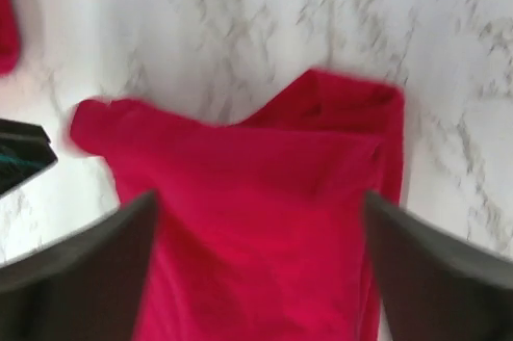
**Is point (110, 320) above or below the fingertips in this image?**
below

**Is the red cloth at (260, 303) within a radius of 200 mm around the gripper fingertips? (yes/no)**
yes

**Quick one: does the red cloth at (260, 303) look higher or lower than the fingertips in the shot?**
lower

